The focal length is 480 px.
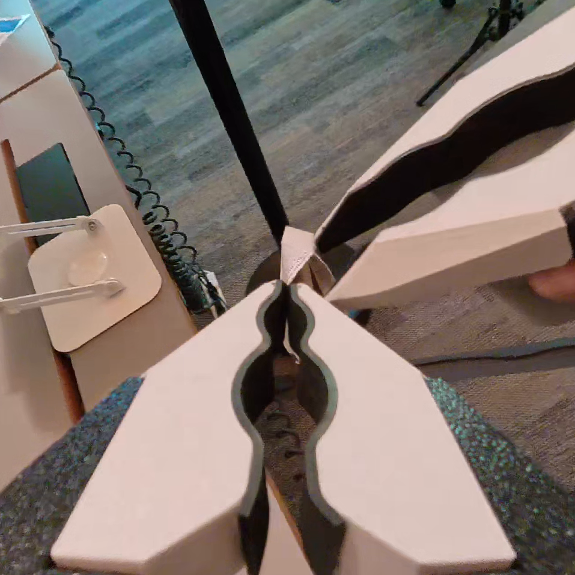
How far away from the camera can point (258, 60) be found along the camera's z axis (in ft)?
7.63

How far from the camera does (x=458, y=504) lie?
2.71 inches

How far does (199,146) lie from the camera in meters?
2.08

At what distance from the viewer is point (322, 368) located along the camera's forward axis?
99 mm

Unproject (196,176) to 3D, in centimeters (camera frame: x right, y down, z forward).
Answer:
(-36.1, -42.0, 197.6)

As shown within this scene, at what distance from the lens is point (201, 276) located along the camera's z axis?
148.3 centimetres

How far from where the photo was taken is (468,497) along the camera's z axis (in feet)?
0.23

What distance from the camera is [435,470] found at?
7.4 cm

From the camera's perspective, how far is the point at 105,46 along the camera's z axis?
2.87m

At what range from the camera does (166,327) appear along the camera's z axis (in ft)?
1.98
